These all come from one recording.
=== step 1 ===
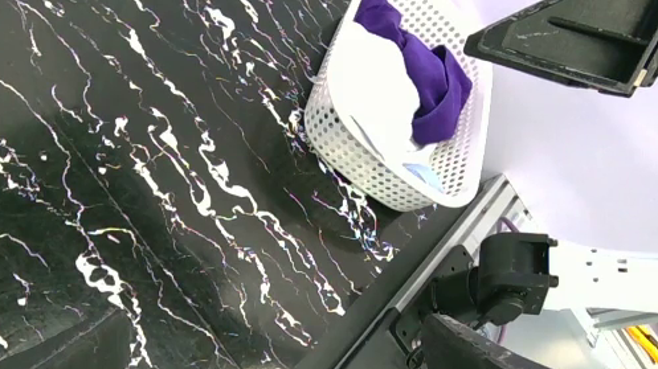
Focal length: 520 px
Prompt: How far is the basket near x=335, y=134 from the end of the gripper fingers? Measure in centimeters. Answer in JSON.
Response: {"value_cm": 44.6}

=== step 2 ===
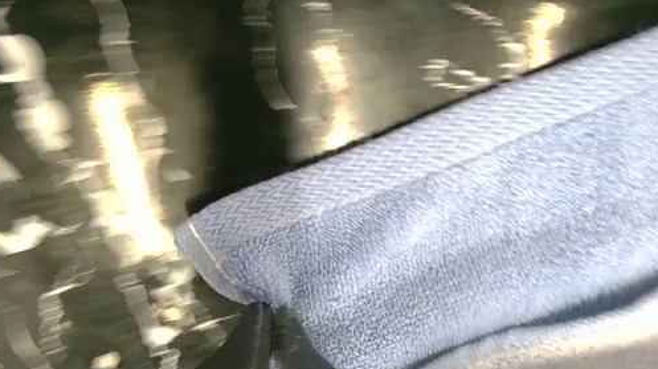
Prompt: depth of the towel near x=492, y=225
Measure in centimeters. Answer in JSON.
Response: {"value_cm": 15.1}

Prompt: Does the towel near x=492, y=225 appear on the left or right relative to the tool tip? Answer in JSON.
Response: {"value": "right"}

